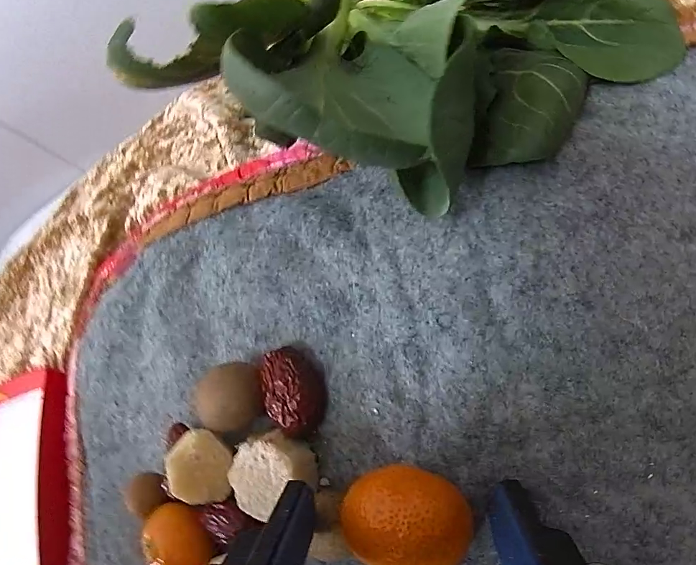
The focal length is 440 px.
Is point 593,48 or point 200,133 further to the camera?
point 200,133

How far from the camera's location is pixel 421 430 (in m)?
0.120

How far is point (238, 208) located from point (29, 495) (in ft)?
0.631

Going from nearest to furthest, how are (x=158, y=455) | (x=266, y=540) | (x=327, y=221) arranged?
(x=266, y=540)
(x=327, y=221)
(x=158, y=455)

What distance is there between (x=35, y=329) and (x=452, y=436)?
13.08 inches

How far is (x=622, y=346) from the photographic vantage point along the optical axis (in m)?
0.096

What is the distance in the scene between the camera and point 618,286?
100 mm

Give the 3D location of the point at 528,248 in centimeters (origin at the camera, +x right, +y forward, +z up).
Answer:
(4.8, 11.4, 1.1)

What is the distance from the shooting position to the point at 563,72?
0.115m

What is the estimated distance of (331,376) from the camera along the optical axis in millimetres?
142

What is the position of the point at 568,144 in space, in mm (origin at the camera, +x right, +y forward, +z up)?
(63, 117, 44)

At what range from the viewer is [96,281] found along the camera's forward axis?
23.3cm

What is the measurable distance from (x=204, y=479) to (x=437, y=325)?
0.313ft

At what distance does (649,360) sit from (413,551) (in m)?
0.077

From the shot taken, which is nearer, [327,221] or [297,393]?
[297,393]

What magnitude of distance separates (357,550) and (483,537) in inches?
1.37

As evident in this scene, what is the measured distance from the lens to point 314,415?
0.445 ft

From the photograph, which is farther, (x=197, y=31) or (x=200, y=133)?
(x=200, y=133)

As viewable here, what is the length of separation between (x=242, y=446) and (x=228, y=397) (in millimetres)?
17

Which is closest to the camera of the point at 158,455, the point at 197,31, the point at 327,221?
the point at 197,31

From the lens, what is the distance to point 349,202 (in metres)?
0.157

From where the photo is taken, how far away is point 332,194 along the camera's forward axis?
0.540 feet

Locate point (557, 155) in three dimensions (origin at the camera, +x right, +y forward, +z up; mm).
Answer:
(60, 117, 40)
